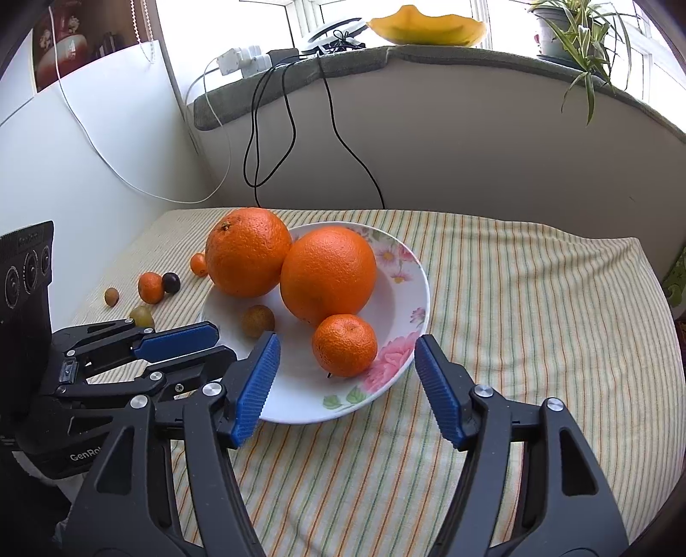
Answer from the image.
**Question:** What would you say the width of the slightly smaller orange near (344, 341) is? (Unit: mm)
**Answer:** About 37 mm across.

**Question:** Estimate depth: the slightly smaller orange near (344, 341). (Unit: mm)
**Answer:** The slightly smaller orange near (344, 341) sits about 141 mm away.

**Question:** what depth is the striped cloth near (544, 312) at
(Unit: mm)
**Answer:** Maybe 170 mm.

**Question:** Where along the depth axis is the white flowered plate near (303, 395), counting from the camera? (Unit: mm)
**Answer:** Depth: 148 mm.

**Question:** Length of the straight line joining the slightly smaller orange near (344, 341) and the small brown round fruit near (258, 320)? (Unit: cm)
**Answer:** I get 8.6 cm.

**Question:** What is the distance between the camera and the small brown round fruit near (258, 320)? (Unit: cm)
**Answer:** Looks like 19.6 cm.

